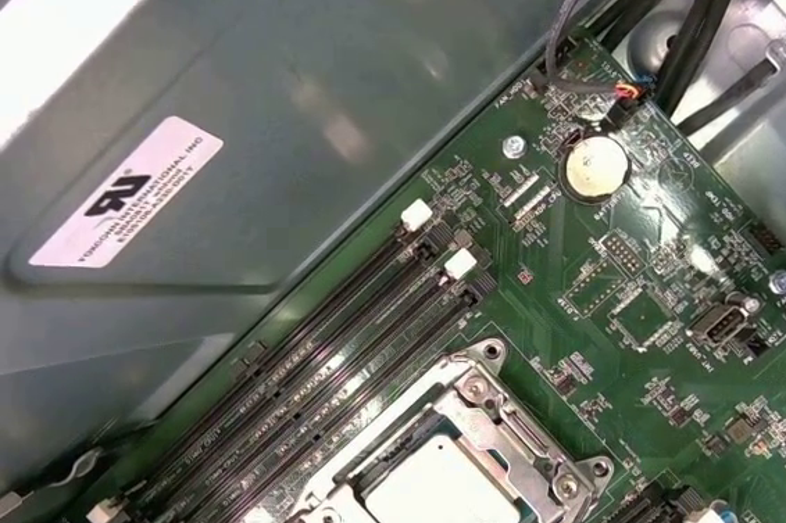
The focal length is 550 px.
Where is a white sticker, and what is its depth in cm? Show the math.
Pixel: (177, 149)
Opposite edges: (62, 267), (198, 128)
Size in the image = √((198 − 62)² + (267 − 128)²) = 194 px
True size ≈ 3.0 cm
Depth = focal length × true size / size in the image = 550 × 3.0 / 194 = 8.5 cm
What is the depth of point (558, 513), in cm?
18.6
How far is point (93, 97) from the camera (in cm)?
6.1
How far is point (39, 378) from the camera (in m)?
0.115
